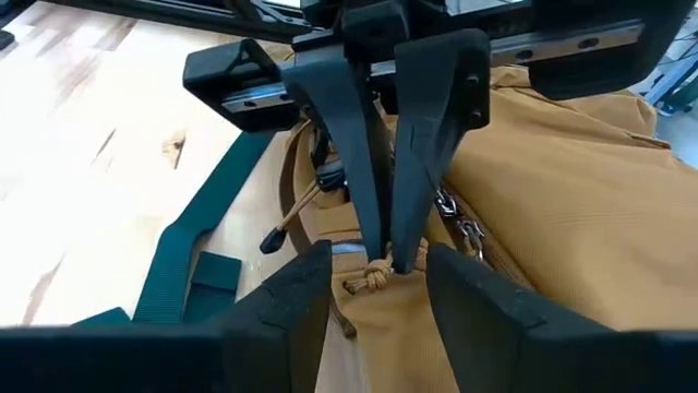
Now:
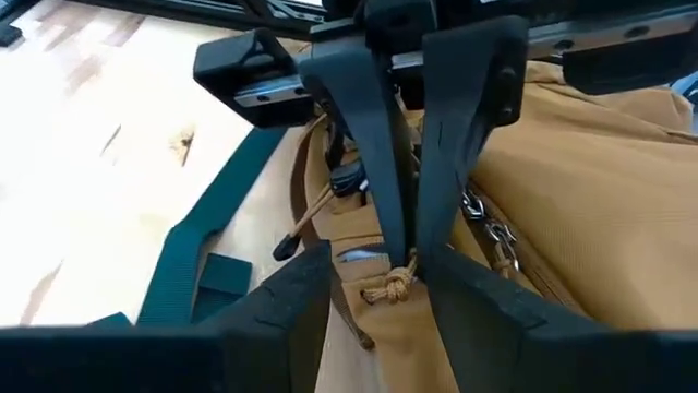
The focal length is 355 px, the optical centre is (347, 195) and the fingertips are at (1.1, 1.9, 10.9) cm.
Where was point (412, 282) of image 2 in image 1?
[389, 273]
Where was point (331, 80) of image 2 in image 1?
[312, 87]
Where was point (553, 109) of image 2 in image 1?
[529, 113]
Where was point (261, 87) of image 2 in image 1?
[247, 94]
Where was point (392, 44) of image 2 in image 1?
[369, 53]
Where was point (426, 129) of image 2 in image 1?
[399, 133]
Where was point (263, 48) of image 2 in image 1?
[249, 57]
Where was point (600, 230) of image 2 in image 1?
[557, 229]
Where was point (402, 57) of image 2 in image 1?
[380, 65]
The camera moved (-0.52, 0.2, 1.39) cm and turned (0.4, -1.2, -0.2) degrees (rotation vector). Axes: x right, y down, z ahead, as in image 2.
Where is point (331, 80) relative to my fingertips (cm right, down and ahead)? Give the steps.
Match in image 1: (312, 87)
Lens distortion: small
With the camera's turn undone = (312, 87) rotated by (-0.4, 1.2, 0.2) degrees = (320, 90)
Shift in x = 320 - 331 = -11 px
Pixels from centre = 320 - 347 = -27 px
Depth = (focal length · move right - pixels from centre · move ahead) / shift = (355 · (-0.52) - (-27) · 1.39) / (-11) = (-184.6 - (-37.53)) / (-11) = -147.07 / (-11) = 13.4 cm
Right of the camera = (x - centre x) · depth / focal length = (331 - 347) · 13.4 / 355 = -0.6 cm
Down from the camera = (y - centre y) · depth / focal length = (80 - 195) · 13.4 / 355 = -4.3 cm
Offset = (right, down, depth) - fingertips = (-0.6, -4.3, 13.4) - (1.1, 1.9, 10.9) = (-1.7, -6.2, 2.5) cm
Between the fingers? no
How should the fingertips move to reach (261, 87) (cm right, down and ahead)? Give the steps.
Match in image 1: (247, 94)
Lens distortion: small, but there's too little parallax to triangulate reliably
Depth ≈ 15.8 cm
Right of the camera = (x - centre x) · depth / focal length = (261 - 347) · 15.8 / 355 = -3.8 cm
Down from the camera = (y - centre y) · depth / focal length = (87 - 195) · 15.8 / 355 = -4.8 cm
Offset = (right, down, depth) - fingertips = (-3.8, -4.8, 15.8) - (1.1, 1.9, 10.9) = (-4.9, -6.7, 4.9) cm
Between the fingers? no
